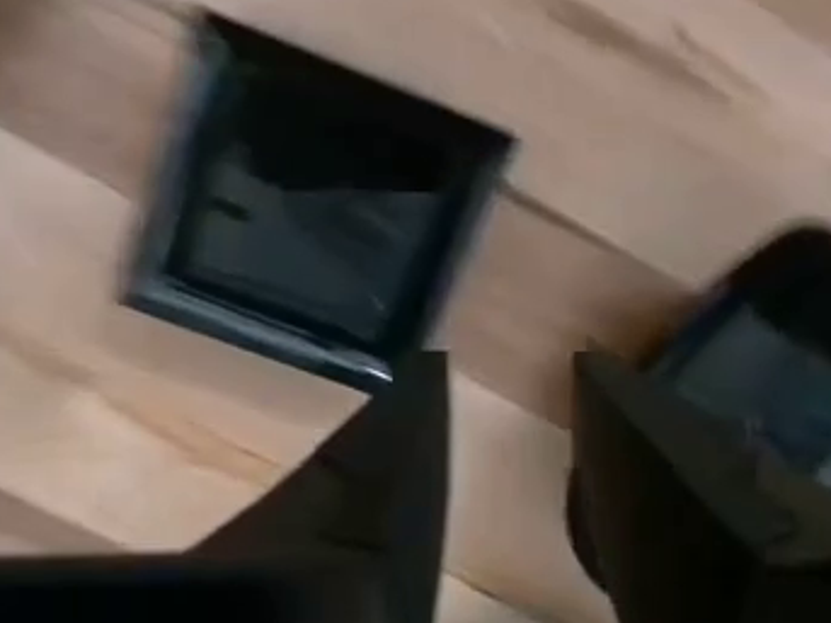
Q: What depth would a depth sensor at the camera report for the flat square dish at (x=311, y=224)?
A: roughly 0.162 m
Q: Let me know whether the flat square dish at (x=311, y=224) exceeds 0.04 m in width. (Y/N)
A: Y
